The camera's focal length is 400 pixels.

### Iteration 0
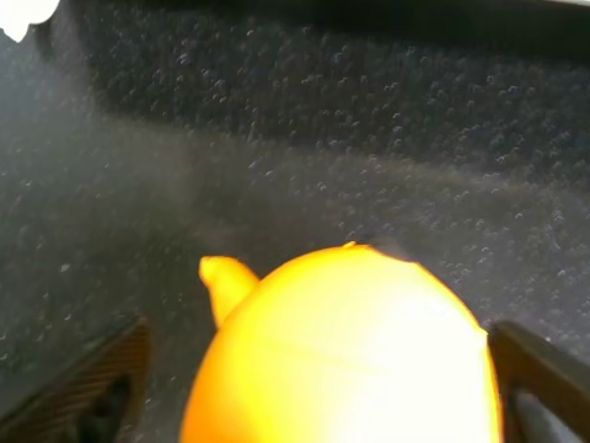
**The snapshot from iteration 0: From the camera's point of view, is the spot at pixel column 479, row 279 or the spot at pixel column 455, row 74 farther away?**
The spot at pixel column 455, row 74

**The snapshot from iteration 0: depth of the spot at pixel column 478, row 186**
22 cm


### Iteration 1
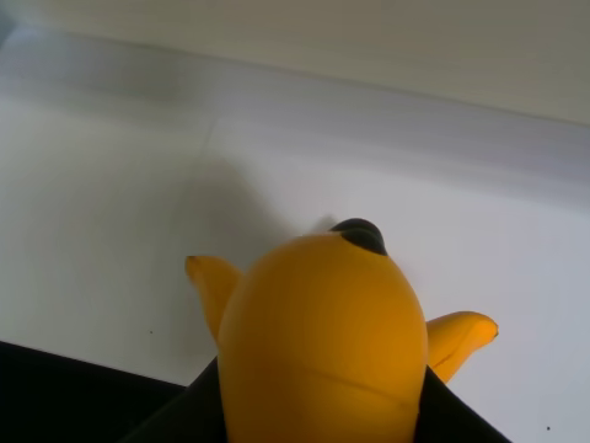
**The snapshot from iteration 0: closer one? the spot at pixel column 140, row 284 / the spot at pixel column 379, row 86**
The spot at pixel column 140, row 284


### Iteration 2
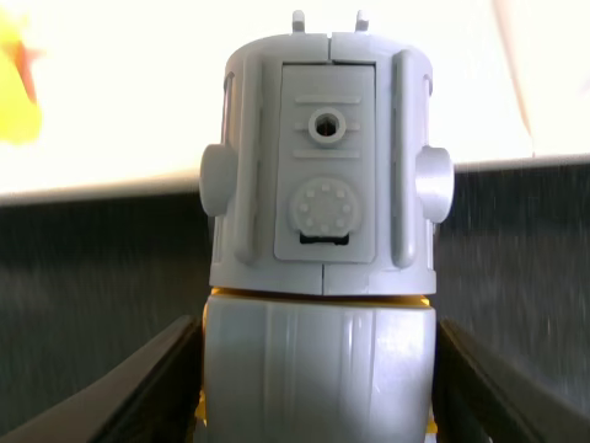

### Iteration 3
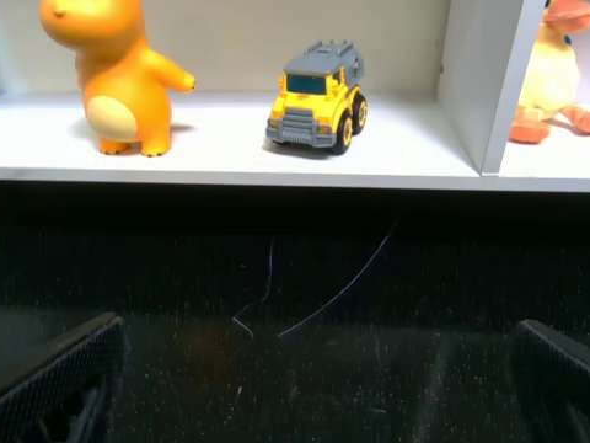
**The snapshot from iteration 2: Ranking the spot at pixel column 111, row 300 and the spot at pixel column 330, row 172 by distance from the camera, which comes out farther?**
The spot at pixel column 111, row 300

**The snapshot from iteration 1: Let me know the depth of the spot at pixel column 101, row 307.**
20 cm

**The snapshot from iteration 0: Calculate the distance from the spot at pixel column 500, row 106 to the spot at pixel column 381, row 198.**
9 cm

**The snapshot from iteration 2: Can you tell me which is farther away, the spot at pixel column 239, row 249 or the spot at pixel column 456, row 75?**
The spot at pixel column 456, row 75

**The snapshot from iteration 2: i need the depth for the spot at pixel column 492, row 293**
26 cm

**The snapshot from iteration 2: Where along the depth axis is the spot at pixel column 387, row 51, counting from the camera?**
8 cm

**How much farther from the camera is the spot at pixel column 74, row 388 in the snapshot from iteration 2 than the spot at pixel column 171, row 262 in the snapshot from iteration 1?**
5 cm

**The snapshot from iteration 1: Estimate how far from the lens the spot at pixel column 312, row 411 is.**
7 cm

